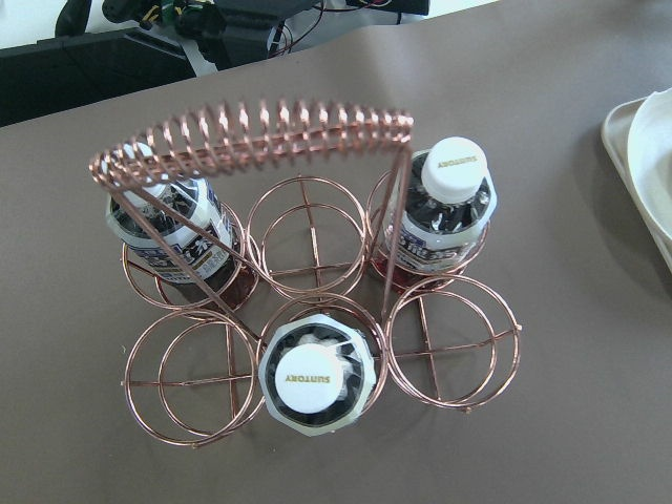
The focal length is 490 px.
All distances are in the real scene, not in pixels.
Between the spot at pixel (x=293, y=365) and the spot at pixel (x=547, y=327), how far is it? Tell me briefly.
Around 28.6 cm, point to point.
How far is the spot at pixel (x=159, y=400) located from the spot at pixel (x=56, y=22)? Tell me briefly.
About 56.6 cm.
Let me know the depth of the spot at pixel (x=547, y=327). Tell me briefly.
Roughly 44.5 cm from the viewpoint.
Distance, the spot at pixel (x=384, y=139) to the spot at pixel (x=275, y=421)? Answer in a sentence.
They're about 33.4 cm apart.
How far does the camera sit from the spot at pixel (x=384, y=139)? Tell me briefly.
Estimated at 15.9 cm.
